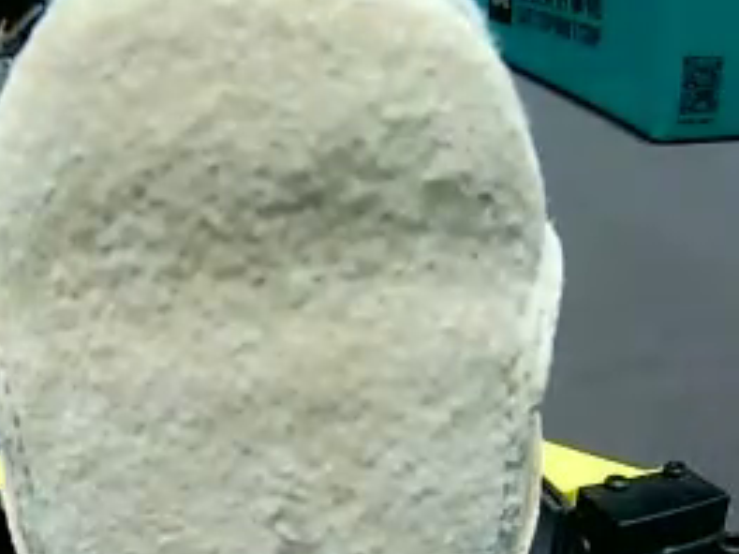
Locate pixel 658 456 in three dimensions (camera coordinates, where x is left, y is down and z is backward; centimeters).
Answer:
(-8.0, 5.0, -14.5)

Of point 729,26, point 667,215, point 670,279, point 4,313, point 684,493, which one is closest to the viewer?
point 4,313

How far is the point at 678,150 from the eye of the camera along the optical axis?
0.35m

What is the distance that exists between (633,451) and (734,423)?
38 millimetres

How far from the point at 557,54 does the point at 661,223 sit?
26.0 centimetres

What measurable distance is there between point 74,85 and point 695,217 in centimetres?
29.4

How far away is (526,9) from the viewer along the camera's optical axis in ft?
1.64

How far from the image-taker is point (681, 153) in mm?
349

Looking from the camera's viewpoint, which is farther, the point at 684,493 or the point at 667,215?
the point at 667,215

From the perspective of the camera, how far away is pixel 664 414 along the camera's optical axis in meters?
0.16

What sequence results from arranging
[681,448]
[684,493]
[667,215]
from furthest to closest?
[667,215] > [681,448] > [684,493]

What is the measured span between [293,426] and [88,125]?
3.3cm

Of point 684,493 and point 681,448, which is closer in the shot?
point 684,493

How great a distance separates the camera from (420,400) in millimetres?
56

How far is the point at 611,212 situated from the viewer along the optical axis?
27.5 cm

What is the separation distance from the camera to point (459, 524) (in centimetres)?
5.8

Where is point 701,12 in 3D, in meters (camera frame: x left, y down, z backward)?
(-0.226, -0.166, -0.323)

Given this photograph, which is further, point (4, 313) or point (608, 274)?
point (608, 274)

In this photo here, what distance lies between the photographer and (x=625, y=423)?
0.516 ft

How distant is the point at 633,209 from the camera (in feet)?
0.91

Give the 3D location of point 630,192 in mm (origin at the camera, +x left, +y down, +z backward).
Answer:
(-141, -42, -295)

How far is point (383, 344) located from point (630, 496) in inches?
1.99
